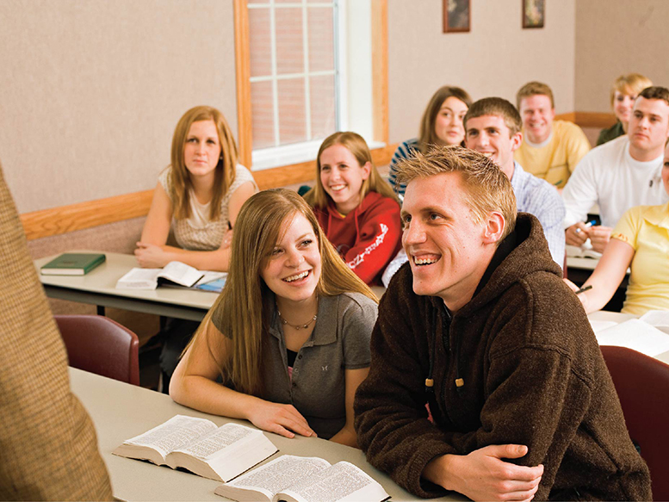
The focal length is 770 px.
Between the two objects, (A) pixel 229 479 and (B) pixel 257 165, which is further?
(B) pixel 257 165

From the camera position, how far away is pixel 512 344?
4.73 ft

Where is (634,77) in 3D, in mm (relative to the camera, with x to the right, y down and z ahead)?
(2123, -1223, 5403)

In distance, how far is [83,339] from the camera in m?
2.39

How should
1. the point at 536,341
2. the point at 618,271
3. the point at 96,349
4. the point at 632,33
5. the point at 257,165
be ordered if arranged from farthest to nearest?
the point at 632,33 > the point at 257,165 > the point at 618,271 > the point at 96,349 > the point at 536,341

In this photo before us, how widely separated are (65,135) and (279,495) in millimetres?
2878

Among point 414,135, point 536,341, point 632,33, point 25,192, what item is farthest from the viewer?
point 632,33

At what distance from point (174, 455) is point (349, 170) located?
1878mm

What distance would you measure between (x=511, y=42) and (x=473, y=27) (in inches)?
25.6

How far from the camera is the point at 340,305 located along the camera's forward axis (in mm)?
2021

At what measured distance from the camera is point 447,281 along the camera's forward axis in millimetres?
1568

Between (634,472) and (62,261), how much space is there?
2663 mm

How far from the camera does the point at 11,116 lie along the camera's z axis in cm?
362

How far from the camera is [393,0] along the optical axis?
18.1 feet

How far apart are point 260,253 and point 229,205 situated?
174 centimetres

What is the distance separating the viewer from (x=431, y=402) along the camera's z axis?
171cm

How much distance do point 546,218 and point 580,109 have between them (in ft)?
16.8

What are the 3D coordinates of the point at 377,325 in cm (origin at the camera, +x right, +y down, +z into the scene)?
(10, 17, 176)

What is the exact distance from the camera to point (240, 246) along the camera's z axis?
201 cm

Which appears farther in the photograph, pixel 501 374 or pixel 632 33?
pixel 632 33

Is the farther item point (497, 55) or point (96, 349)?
point (497, 55)

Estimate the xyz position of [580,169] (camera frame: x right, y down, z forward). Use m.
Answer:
(1.33, -0.44, 4.12)

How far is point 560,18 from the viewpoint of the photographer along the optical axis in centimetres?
746
